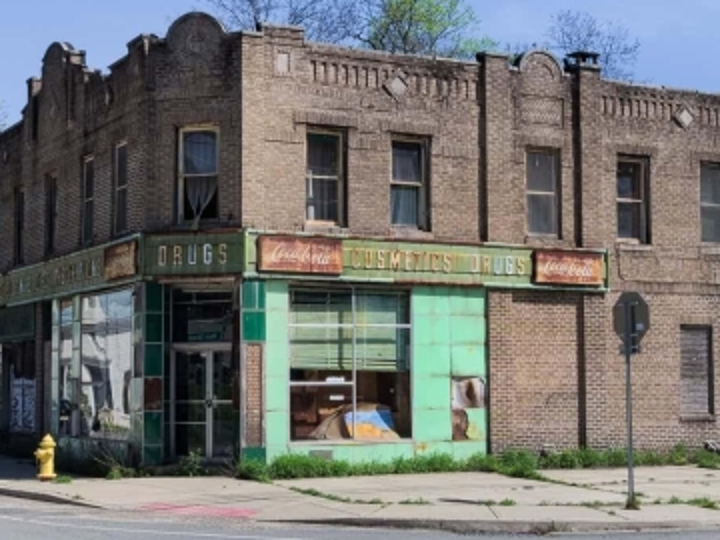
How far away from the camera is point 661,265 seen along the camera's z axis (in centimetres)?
2580

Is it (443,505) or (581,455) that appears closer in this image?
(443,505)

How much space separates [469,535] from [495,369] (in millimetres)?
8666

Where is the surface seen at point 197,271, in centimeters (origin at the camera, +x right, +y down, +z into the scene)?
(-281, 2, 2240)

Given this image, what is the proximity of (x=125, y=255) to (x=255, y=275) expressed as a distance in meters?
2.75

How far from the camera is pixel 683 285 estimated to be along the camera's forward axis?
25948mm

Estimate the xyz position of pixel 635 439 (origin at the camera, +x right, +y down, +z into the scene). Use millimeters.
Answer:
(5451, 3355, 25056)

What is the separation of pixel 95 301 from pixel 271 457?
563 cm

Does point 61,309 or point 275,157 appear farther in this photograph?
point 61,309

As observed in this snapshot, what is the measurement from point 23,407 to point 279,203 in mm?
10939

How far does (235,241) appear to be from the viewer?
22102 millimetres

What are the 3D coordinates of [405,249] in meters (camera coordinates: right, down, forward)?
(0.82, -0.38, 23.31)

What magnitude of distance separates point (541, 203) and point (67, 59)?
34.6ft

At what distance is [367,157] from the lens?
23384 mm

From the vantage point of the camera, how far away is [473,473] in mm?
22889

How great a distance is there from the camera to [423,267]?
23.4m

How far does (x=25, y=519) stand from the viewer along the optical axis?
17628mm

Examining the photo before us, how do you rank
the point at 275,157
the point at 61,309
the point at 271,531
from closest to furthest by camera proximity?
the point at 271,531
the point at 275,157
the point at 61,309

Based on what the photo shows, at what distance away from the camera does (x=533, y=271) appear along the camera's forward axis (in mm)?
24294

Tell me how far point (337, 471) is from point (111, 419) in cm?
488

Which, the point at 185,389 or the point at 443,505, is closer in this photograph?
the point at 443,505

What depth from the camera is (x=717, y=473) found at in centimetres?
2323

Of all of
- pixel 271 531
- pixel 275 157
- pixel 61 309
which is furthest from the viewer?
pixel 61 309
